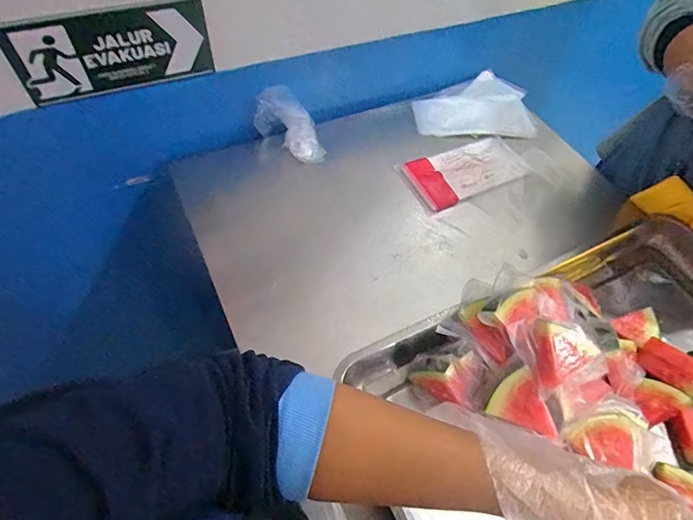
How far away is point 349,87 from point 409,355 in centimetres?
57.5

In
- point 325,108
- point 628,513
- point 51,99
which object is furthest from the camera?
point 325,108

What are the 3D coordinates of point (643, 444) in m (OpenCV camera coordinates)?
(0.314, 0.195, 0.459)

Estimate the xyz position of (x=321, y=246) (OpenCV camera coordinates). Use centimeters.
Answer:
(-5.5, -3.0, 94.9)

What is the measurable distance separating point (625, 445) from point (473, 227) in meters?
0.372

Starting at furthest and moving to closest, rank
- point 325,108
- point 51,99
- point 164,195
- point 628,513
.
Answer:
point 325,108, point 164,195, point 51,99, point 628,513

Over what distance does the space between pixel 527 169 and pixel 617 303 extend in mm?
274

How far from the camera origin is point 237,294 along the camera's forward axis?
914mm

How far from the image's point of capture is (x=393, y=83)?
907 millimetres

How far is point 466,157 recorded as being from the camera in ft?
2.499

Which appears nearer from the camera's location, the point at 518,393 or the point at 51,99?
the point at 518,393

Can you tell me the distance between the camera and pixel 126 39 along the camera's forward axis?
599 mm

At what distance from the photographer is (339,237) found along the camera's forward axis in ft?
3.153

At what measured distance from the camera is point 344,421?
26.8 centimetres

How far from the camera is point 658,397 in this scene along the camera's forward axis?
518 mm

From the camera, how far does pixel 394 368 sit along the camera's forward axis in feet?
1.632

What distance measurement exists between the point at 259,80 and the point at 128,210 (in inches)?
11.80

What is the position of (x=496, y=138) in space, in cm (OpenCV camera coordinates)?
(27.9, -22.6, 80.4)

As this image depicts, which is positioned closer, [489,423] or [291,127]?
[489,423]

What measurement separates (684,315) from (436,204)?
1.324ft

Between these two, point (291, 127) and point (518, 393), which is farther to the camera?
point (291, 127)

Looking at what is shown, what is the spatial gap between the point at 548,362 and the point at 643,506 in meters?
0.200

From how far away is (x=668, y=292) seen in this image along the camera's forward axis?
66.0 centimetres
